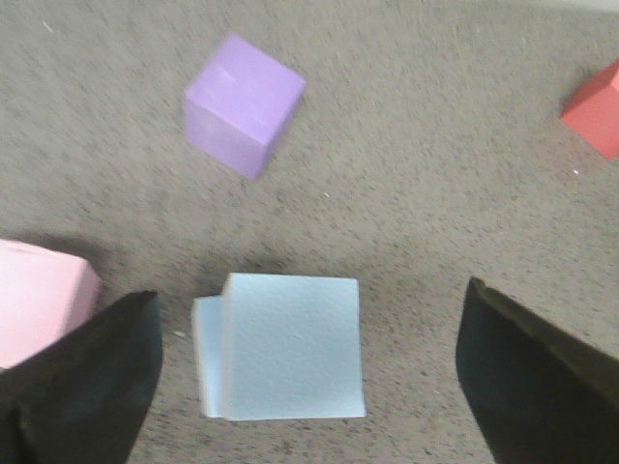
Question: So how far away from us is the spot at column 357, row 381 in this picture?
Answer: 20.7 centimeters

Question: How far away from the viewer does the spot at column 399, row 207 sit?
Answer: 38.2 centimeters

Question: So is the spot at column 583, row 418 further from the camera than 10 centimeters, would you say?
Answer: No

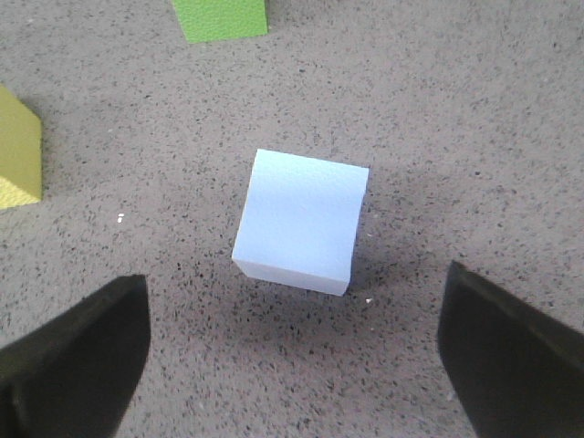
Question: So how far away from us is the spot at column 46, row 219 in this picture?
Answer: 29.6 centimeters

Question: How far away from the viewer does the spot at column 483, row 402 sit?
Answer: 8.8 centimeters

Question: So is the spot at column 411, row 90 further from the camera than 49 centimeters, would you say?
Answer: No

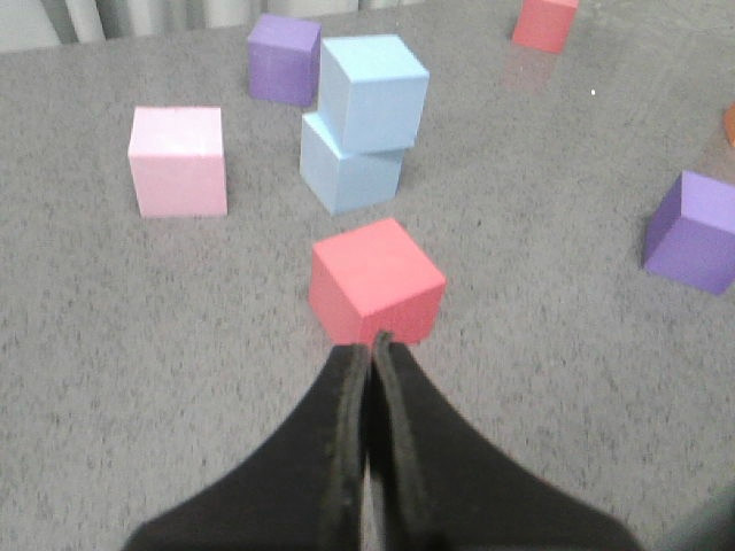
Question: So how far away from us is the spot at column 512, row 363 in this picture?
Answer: 37.4 centimeters

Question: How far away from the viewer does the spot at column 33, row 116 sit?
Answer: 49.5 centimeters

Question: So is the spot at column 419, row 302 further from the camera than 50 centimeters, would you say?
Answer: No

